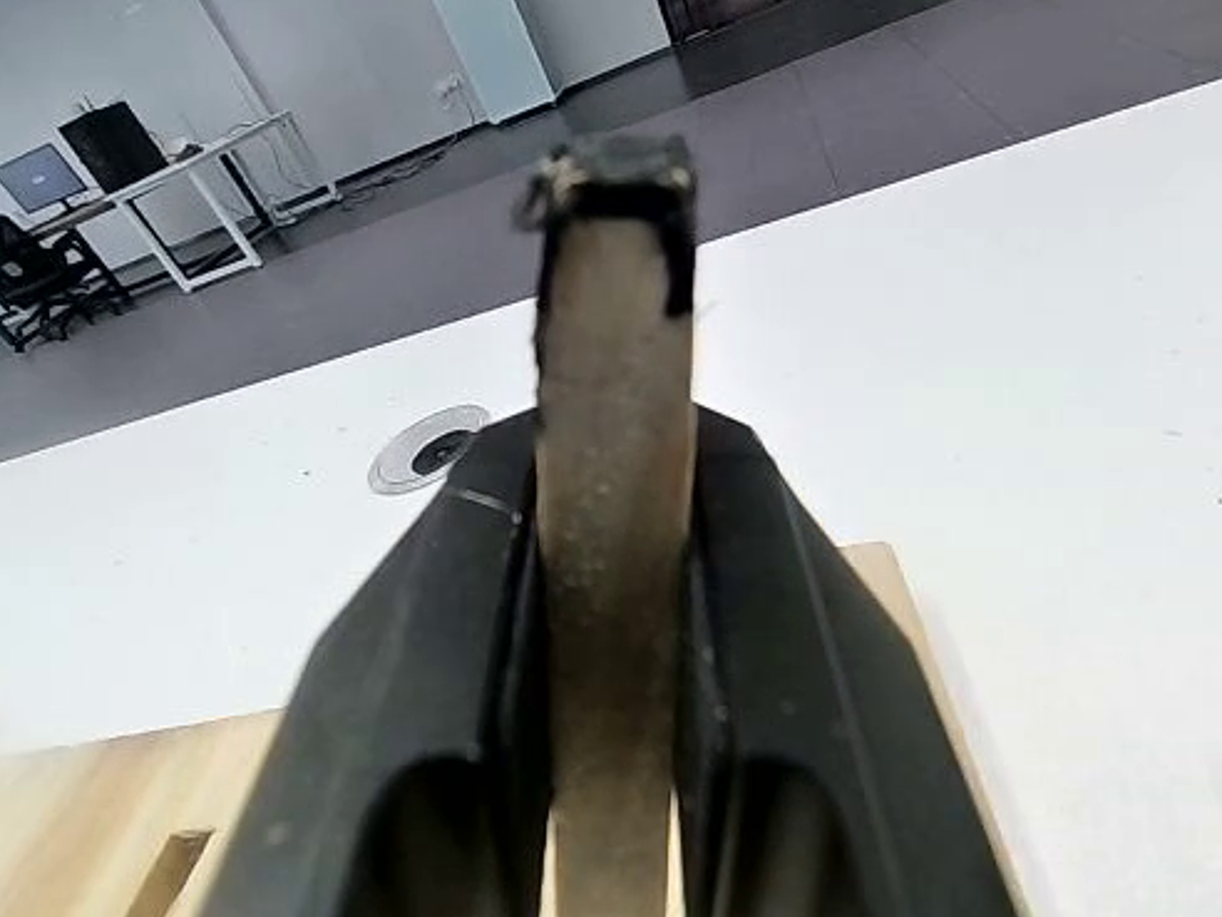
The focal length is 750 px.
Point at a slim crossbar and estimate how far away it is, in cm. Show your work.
Location: (619, 356)
Opposite edges: (538, 530), (690, 528)
Apparent size = √((690 − 538)² + (530 − 528)²) = 152 px
True size ≈ 1.3 cm
Distance from the camera = focal length × true size ÷ apparent size = 750 × 1.3 ÷ 152 = 6.4 cm
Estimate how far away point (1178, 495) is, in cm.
17.7
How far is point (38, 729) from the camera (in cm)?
25.6
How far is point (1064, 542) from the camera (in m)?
0.177
